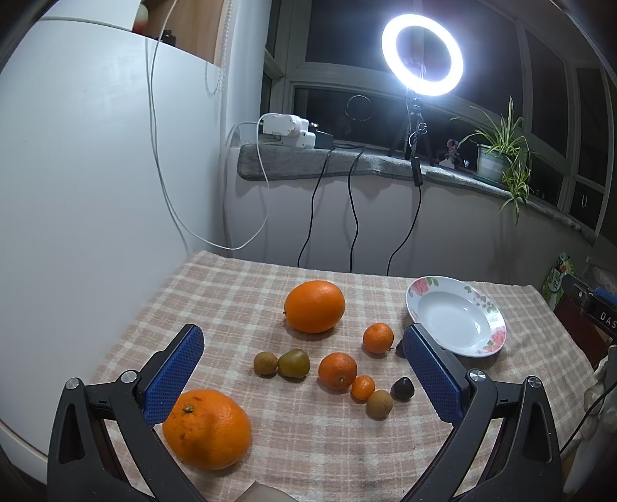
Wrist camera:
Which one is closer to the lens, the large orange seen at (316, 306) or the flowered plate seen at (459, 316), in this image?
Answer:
the large orange
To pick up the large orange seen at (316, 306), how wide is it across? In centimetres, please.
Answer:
approx. 7.4 cm
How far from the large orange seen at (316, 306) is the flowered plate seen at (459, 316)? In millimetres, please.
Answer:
approx. 244 mm
